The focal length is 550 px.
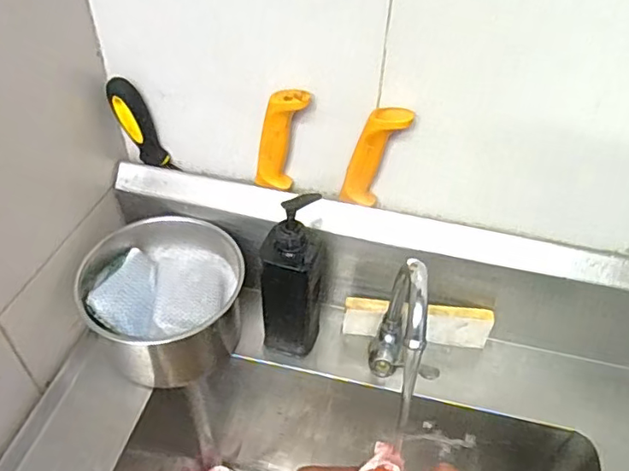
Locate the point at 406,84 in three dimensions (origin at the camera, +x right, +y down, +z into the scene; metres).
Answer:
(0.090, -0.149, 0.540)

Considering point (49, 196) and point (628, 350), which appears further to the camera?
point (628, 350)

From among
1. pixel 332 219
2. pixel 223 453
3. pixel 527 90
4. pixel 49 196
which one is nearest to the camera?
pixel 527 90

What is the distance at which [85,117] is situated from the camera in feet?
2.02

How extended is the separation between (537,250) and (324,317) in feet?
0.91

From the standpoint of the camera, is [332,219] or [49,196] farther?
[332,219]

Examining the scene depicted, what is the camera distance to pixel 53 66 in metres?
0.56

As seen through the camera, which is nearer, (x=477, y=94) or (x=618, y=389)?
(x=477, y=94)

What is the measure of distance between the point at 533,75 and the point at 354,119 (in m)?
0.18

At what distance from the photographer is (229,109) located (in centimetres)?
62.7

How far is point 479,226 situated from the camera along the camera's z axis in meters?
0.64

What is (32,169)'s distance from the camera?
1.858 ft

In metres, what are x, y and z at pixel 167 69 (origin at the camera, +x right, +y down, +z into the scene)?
(-0.159, -0.180, 0.613)

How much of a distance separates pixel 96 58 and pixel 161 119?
0.09 meters

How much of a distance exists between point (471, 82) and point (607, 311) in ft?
1.33

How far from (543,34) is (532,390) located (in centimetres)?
42.2

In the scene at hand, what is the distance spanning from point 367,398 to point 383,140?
347 millimetres

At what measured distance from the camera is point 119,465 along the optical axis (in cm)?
60.3

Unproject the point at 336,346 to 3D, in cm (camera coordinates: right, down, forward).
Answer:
(2.8, 14.2, 70.8)

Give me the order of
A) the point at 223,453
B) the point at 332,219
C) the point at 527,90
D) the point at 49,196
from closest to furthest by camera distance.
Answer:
the point at 527,90
the point at 49,196
the point at 332,219
the point at 223,453

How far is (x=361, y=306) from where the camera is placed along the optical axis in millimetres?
671

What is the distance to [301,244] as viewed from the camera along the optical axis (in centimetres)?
57.0

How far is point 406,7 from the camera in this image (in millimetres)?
487
